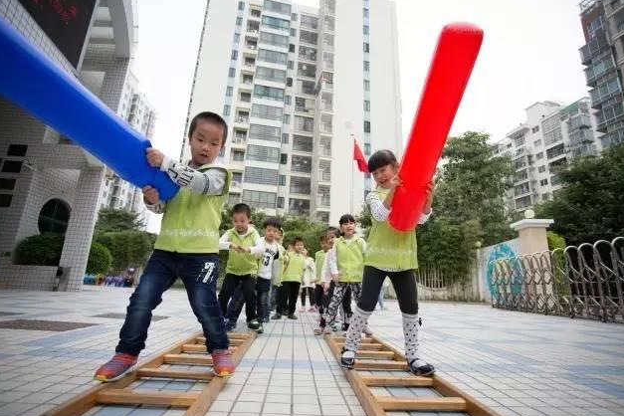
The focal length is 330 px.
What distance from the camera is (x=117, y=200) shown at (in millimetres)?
56054

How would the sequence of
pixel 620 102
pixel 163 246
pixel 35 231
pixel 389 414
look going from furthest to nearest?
pixel 620 102 → pixel 35 231 → pixel 163 246 → pixel 389 414

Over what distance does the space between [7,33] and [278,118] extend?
32.6m

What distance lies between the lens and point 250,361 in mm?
3030

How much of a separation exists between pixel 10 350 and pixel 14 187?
33.8 feet

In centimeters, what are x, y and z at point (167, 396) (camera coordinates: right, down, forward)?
(-82, 107, 189)

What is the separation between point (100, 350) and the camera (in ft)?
10.5

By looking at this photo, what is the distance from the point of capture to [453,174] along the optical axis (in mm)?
21545

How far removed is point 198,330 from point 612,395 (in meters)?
4.45

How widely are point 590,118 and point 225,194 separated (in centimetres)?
5498

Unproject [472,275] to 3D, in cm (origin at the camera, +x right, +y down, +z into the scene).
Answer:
(789, 330, 1627)

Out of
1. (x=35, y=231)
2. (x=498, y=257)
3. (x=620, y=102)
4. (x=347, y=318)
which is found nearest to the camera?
(x=347, y=318)

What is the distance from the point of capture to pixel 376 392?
2317 millimetres

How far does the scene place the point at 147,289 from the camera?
228cm

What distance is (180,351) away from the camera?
3182 mm

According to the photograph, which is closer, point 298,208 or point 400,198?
point 400,198

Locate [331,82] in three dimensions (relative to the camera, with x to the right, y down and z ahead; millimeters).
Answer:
(2111, -13213, 34917)

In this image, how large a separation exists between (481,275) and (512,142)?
5059cm

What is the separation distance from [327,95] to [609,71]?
24.4 meters

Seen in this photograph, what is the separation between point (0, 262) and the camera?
1026 cm

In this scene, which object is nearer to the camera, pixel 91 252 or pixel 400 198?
pixel 400 198

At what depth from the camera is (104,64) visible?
38.3 feet

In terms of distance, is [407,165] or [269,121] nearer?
[407,165]
